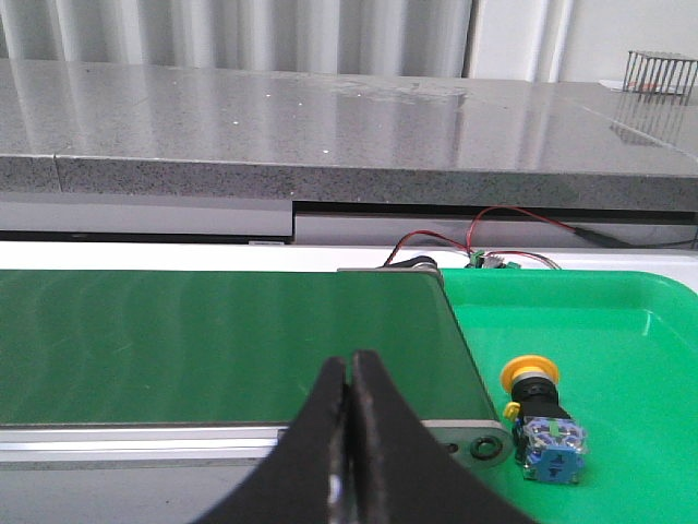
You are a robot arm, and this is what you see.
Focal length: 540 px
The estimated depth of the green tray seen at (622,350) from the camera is 432 millimetres.
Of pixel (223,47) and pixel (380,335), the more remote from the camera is pixel (223,47).
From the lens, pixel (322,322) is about 336 millimetres away.
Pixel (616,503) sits 303 millimetres from the camera.
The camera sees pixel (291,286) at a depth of 373 millimetres.
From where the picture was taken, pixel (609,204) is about 564 millimetres away.
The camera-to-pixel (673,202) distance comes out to 566 millimetres.
